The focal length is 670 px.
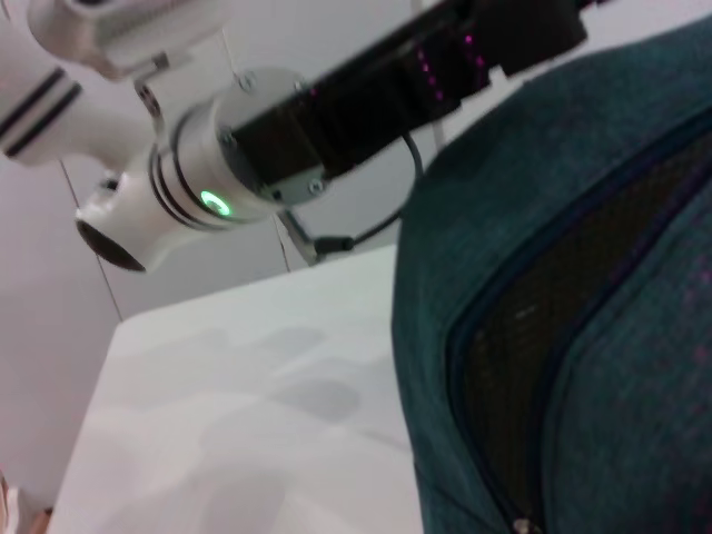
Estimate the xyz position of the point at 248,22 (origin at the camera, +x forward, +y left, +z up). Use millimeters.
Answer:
(1080, 183, 392)

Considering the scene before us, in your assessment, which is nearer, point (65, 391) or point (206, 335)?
point (206, 335)

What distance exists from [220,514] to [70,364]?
1126mm

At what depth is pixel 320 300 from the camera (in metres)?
0.612

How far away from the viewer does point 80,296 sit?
4.294 ft

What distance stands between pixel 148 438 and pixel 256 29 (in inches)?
31.45

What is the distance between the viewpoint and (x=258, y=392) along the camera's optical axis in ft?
1.592

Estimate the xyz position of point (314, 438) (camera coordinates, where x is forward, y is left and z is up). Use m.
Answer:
(0.419, 0.031, -0.106)

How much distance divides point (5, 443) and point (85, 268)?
45.7cm

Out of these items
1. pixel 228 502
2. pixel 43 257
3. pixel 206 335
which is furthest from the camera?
pixel 43 257

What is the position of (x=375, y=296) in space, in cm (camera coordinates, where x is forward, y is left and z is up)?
(59.9, -1.1, -2.5)

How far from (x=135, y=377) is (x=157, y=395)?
0.046 m

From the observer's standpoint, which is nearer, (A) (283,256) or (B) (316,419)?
(B) (316,419)

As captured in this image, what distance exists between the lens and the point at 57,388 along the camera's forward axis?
4.578ft

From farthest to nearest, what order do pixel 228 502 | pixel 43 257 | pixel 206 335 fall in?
pixel 43 257 > pixel 206 335 > pixel 228 502

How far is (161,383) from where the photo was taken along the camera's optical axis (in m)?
0.531

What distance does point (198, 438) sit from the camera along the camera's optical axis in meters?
0.448

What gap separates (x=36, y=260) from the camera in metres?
1.261

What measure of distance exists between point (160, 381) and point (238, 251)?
77.7 centimetres

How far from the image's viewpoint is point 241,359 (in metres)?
0.536

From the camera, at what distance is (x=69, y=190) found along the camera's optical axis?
1220 mm

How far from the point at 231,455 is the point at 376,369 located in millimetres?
117

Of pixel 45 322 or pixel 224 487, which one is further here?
pixel 45 322
